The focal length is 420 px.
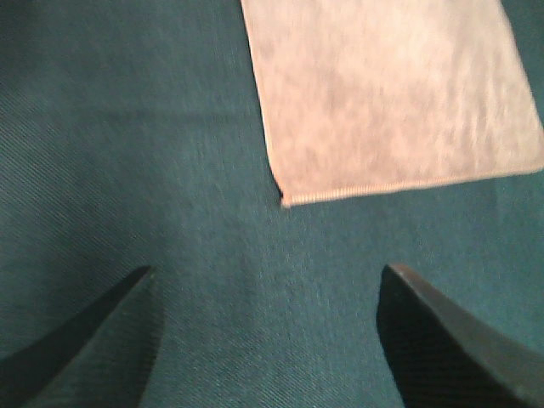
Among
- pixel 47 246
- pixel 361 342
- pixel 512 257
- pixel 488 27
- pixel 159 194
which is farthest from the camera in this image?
pixel 488 27

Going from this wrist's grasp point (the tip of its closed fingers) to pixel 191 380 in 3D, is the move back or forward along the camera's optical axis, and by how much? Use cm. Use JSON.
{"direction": "forward", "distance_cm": 13.2}

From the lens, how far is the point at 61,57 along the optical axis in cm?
26.2

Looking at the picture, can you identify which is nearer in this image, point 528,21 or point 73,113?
point 73,113

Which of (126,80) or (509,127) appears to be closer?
(126,80)

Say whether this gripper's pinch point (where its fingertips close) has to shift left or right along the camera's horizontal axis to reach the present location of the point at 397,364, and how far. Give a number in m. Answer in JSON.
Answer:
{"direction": "right", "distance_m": 0.032}

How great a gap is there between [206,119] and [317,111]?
9.4 cm

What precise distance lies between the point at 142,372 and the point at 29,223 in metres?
0.17

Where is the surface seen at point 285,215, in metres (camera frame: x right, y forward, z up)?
(0.011, 0.304, -0.022)

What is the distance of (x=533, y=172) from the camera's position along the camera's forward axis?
1.447 feet

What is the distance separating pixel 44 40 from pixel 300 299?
0.772 ft

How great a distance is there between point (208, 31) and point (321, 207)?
15.6 cm

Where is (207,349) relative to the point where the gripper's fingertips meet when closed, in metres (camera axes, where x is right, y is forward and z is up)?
(-0.039, 0.140, -0.070)

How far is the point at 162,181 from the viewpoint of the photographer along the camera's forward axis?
0.27 metres

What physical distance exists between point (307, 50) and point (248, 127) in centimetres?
9.2

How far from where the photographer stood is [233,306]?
27.3cm

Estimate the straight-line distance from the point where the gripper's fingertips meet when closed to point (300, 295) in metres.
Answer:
0.18

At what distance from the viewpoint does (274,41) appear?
0.33 metres

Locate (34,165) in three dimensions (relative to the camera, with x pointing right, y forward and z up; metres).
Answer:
(-0.135, 0.242, 0.012)

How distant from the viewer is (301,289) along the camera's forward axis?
0.30 metres

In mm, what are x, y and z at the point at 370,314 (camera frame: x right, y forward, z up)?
(75, 316, -97)

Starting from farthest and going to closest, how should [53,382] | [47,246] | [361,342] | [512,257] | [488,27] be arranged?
[488,27], [512,257], [361,342], [47,246], [53,382]

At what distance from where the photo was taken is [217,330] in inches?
10.45

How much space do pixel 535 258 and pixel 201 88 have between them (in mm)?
355

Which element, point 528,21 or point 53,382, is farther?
point 528,21

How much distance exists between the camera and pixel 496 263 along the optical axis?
388 millimetres

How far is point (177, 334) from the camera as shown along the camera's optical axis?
10.03 inches
